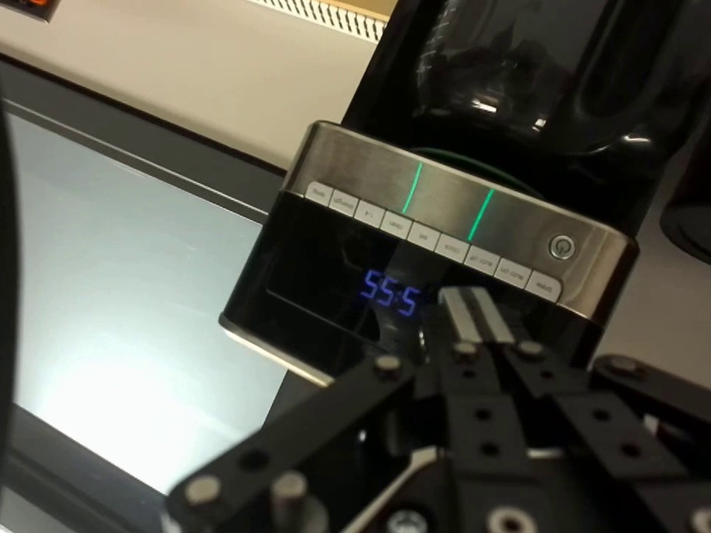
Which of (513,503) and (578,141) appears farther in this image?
(578,141)

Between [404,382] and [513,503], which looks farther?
[404,382]

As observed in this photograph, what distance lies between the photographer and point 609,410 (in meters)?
0.10

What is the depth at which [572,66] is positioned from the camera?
29.8cm

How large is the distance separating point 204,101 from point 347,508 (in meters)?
0.66

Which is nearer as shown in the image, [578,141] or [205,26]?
[578,141]

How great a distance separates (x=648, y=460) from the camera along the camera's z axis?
0.09 m

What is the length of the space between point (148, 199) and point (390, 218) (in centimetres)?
52.4

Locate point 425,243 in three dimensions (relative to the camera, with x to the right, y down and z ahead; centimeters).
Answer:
(3.7, -1.2, 28.4)

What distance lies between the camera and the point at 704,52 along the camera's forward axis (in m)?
0.25

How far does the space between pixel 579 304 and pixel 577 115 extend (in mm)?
100

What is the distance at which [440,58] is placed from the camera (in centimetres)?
32.9

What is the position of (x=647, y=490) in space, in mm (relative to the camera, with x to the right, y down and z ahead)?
(42, 32, 77)

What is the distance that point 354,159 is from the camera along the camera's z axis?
11.89 inches

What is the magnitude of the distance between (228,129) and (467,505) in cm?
65.9

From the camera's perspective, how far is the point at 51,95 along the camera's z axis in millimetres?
746

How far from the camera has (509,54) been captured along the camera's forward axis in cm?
31.5

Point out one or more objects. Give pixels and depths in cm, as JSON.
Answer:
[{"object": "round power button", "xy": [563, 247], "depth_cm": 26.7}]
